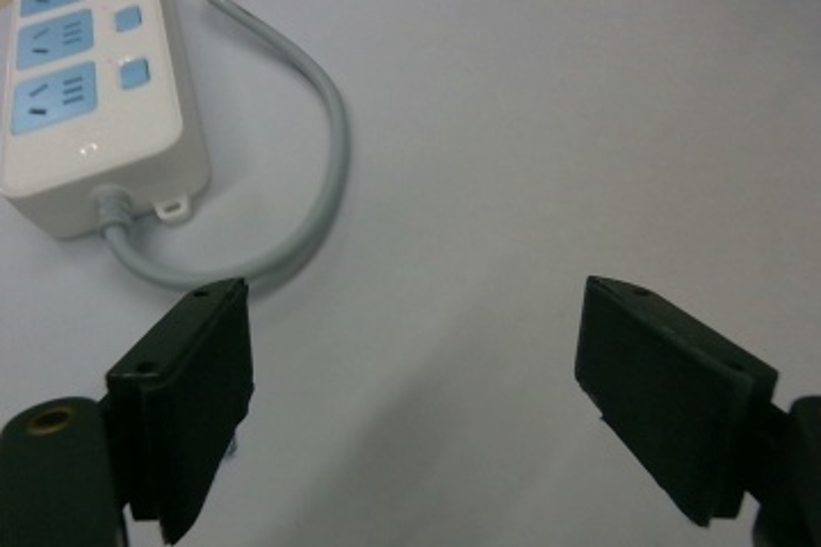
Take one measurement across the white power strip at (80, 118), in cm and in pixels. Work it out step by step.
True span ≈ 7.6 cm
Opposite edges: (5, 118), (197, 118)
Span in the image = 197 - 5 = 192 px
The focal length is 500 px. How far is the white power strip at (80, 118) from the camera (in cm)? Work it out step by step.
Distance = focal length · true span / span in the image = 500 · 7.6 / 192 = 19.8 cm
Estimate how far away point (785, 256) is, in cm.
16.4
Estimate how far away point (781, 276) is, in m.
0.16
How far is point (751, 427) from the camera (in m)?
0.07
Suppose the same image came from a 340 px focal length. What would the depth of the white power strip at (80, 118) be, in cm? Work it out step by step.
Distance = focal length · true span / span in the image = 340 · 7.6 / 192 = 13.5 cm
